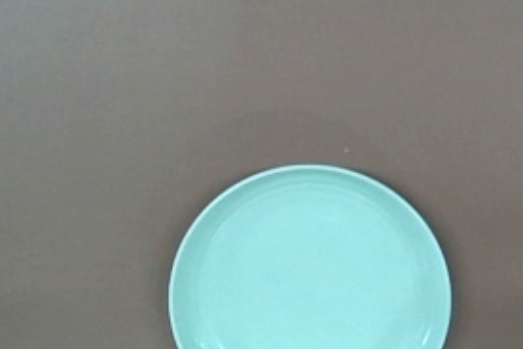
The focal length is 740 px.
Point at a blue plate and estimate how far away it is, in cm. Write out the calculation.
Position in the image: (309, 289)
Edge pixels: (169, 299), (450, 299)
Span in pixels = 450 - 169 = 281 px
Actual span: about 19.9 cm
Distance from the camera = focal length * actual span / span in pixels = 740 * 19.9 / 281 = 52.4 cm
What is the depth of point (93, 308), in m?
0.54
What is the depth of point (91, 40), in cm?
51.3
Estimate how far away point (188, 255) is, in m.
0.52
